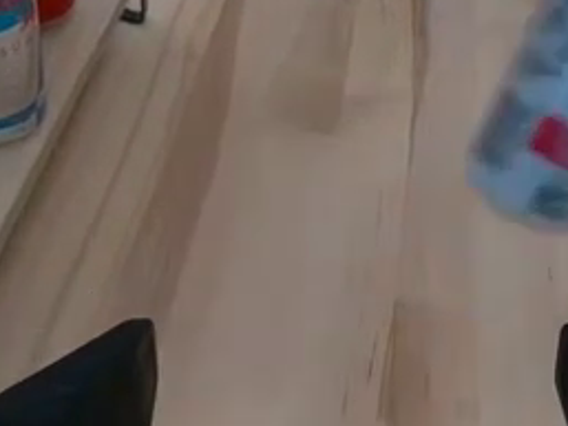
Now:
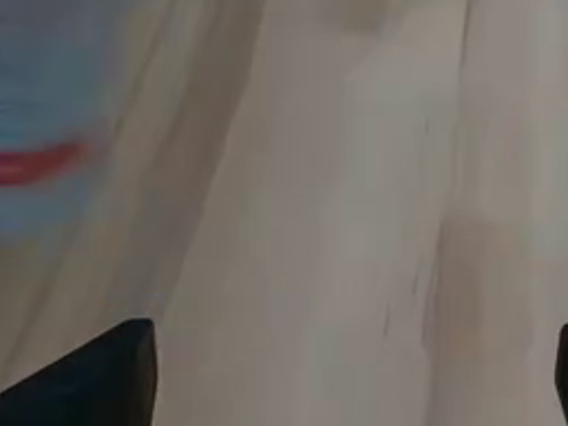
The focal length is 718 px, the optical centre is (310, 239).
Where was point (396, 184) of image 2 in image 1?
[352, 272]
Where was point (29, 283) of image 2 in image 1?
[10, 376]
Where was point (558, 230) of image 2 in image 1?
[501, 310]
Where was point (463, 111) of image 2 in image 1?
[411, 202]
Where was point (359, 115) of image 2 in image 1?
[316, 209]
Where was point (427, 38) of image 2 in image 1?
[377, 137]
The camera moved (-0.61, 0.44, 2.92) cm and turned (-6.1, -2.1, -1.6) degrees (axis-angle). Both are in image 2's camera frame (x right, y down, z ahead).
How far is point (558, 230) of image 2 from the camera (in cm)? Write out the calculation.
Same point in image 1: (501, 310)
Lens distortion: small
Corrected for the turn = (501, 310) rotated by (6.1, 2.1, 1.6) degrees = (527, 239)
Disparity in x = 527 - 558 = -31 px
Pixels from centre = 527 - 310 = 217 px
Depth = (focal length * move right - pixels from centre * move ahead) / disparity = (718 * (-0.61) - 217 * 2.92) / (-31) = (-437.98 - 633.64) / (-31) = -1071.62 / (-31) = 34.6 cm
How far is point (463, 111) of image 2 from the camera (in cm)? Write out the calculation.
Same point in image 1: (411, 202)
Lens distortion: small
Corrected for the turn = (411, 202) rotated by (6.1, 2.1, 1.6) degrees = (441, 127)
Disparity in x = 441 - 463 = -22 px
Pixels from centre = 441 - 310 = 131 px
Depth = (focal length * move right - pixels from centre * move ahead) / disparity = (718 * (-0.61) - 131 * 2.92) / (-22) = (-437.98 - 382.52) / (-22) = -820.5 / (-22) = 37.3 cm
